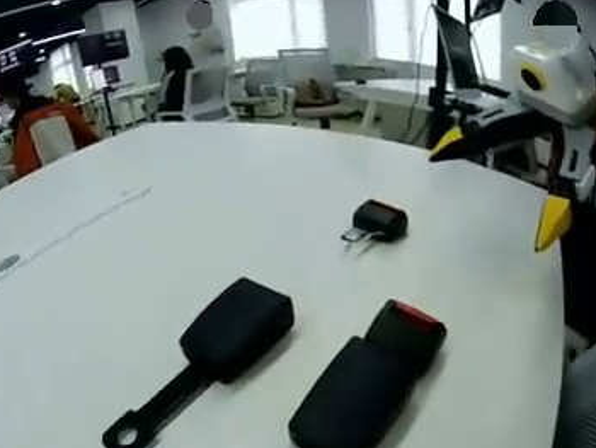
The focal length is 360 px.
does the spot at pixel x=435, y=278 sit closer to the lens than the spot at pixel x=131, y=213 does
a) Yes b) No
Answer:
a)
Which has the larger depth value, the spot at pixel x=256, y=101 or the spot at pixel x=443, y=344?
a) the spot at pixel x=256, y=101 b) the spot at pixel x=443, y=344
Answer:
a)
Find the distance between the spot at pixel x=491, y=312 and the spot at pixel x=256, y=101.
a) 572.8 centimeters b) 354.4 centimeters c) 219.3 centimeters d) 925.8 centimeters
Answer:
b)
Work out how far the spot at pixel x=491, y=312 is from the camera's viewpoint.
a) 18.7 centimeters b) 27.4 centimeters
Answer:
b)
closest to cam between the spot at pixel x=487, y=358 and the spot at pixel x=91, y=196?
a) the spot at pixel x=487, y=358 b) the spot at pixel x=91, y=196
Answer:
a)
